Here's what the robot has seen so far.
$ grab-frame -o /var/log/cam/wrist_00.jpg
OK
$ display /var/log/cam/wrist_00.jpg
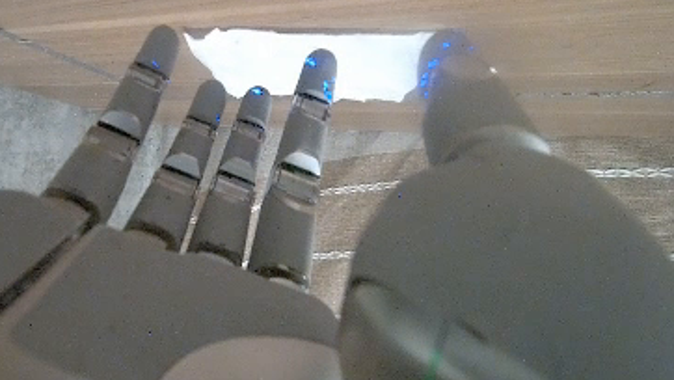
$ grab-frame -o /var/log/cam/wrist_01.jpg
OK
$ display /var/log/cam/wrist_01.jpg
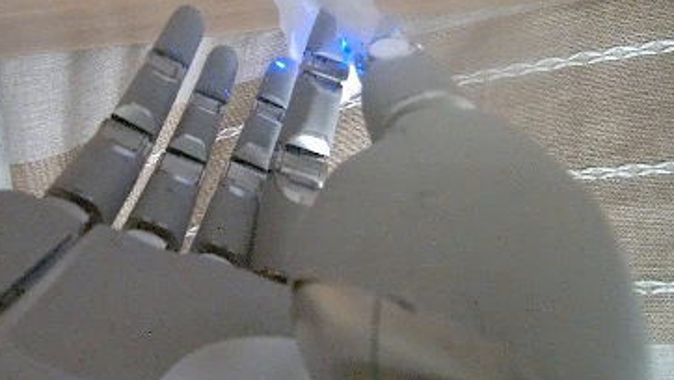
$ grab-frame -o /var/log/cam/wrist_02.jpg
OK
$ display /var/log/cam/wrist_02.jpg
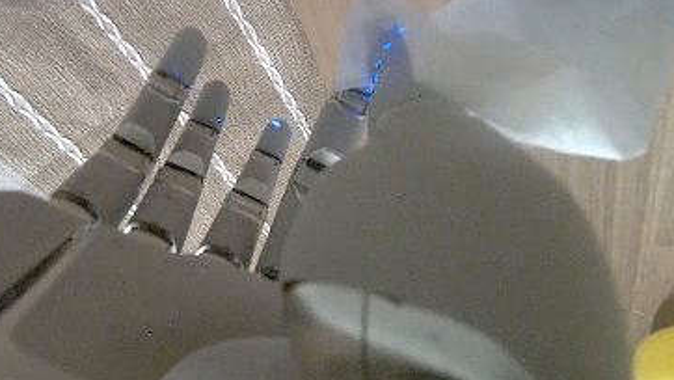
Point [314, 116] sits 502 millimeters from the camera.
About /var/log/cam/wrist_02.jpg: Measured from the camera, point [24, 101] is 331 millimeters away.
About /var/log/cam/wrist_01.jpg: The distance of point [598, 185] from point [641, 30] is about 142 millimeters.
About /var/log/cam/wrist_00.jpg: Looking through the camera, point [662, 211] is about 691 millimeters away.
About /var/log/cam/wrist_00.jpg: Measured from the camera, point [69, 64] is 394 millimeters away.
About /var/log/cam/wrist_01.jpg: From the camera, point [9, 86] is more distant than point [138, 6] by 200 millimeters.
